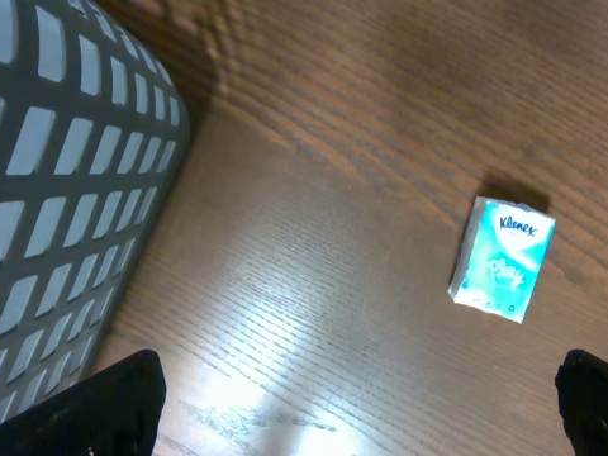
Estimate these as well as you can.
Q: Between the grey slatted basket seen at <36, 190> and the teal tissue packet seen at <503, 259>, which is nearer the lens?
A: grey slatted basket
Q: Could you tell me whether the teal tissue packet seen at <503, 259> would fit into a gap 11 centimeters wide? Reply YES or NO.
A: YES
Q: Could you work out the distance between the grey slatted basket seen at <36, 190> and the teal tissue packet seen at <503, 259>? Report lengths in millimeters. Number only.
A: 252
